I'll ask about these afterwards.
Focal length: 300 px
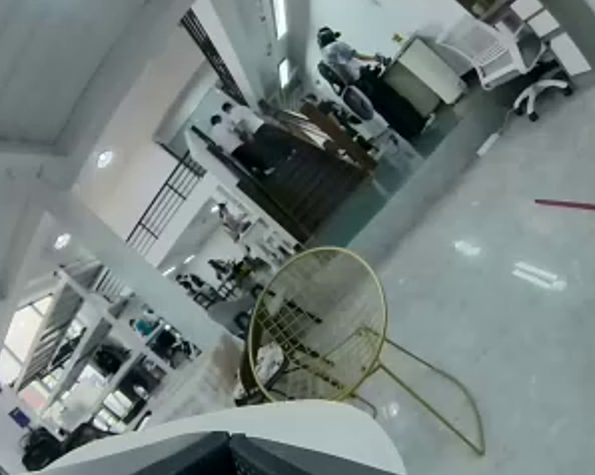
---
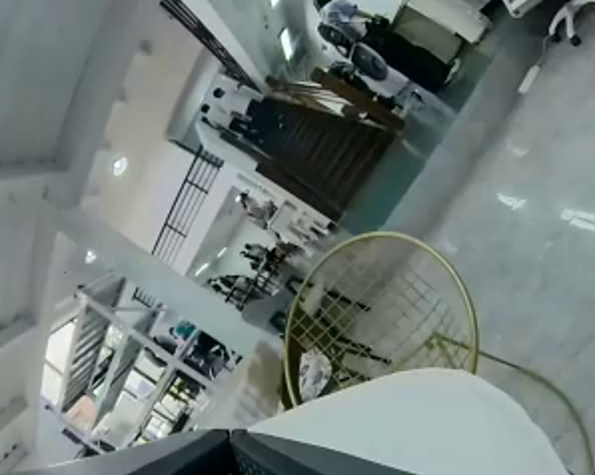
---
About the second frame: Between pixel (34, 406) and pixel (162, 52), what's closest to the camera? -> pixel (34, 406)
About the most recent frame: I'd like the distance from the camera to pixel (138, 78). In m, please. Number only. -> 5.95
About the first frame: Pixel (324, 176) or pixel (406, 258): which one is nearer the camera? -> pixel (406, 258)
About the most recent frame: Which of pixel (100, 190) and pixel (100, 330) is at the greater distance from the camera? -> pixel (100, 190)
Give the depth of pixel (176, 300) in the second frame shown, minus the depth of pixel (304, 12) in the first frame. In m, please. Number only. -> -1.60
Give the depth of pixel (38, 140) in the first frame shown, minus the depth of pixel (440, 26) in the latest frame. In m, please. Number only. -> -0.84
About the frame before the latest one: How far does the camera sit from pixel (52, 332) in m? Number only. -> 2.17
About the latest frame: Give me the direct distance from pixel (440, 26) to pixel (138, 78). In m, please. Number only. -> 6.07
